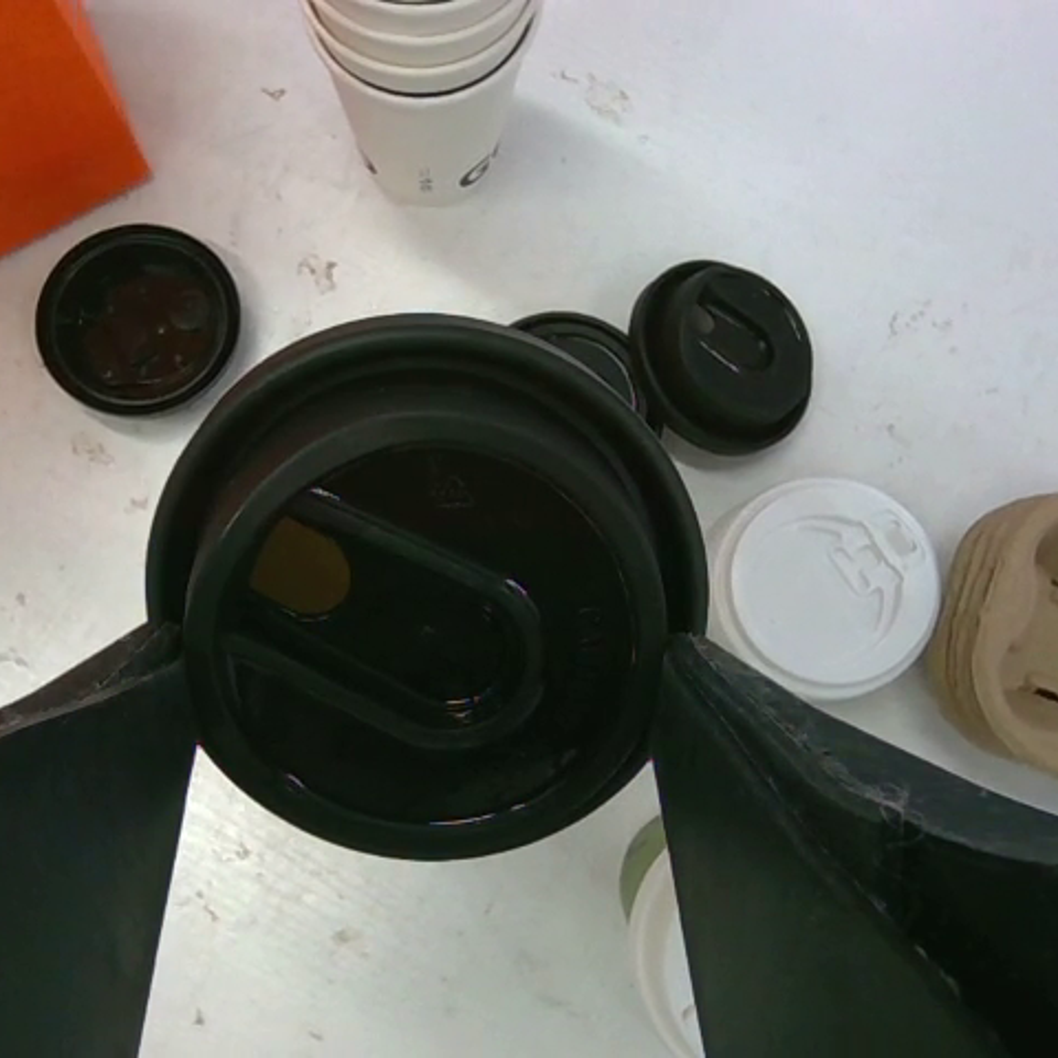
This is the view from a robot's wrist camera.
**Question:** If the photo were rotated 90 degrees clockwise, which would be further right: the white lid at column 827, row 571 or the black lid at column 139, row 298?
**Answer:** The black lid.

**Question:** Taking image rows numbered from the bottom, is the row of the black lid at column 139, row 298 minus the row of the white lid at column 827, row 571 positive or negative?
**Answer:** Positive.

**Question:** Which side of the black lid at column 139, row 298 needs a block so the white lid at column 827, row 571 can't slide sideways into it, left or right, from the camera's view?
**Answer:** Right.

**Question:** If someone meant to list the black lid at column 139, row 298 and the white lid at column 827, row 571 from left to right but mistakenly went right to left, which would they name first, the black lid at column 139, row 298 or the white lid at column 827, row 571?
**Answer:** The white lid.

